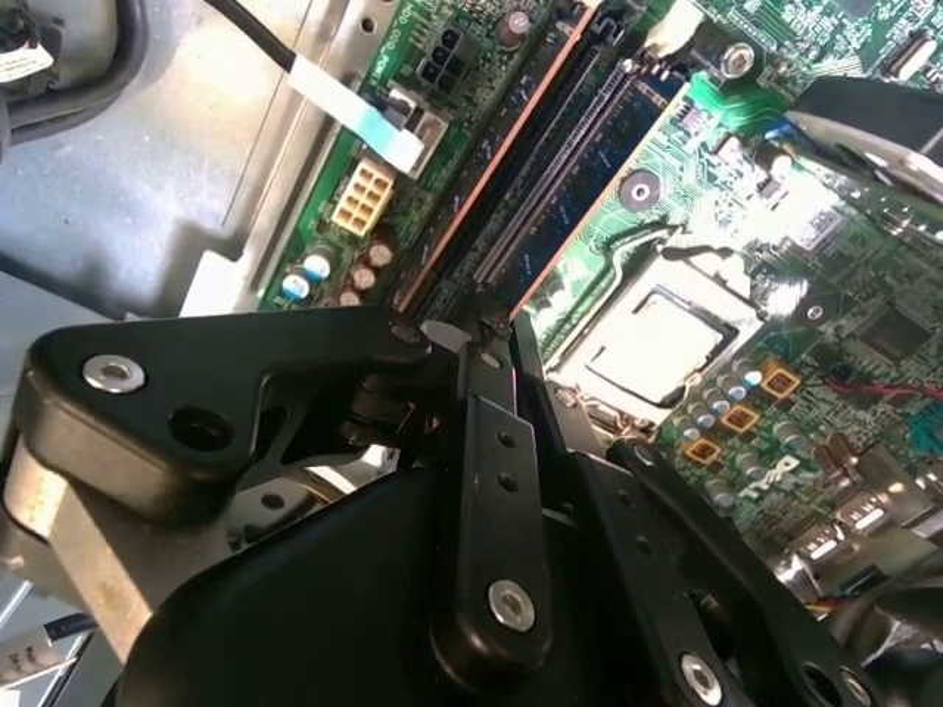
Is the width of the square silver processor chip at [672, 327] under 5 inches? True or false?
true
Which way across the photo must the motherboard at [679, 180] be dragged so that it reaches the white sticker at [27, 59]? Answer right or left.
left
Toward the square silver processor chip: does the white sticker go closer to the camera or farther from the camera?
farther
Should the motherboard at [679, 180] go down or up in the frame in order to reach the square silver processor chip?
down
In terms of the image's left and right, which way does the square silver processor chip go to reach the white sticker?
left
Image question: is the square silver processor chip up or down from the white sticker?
down
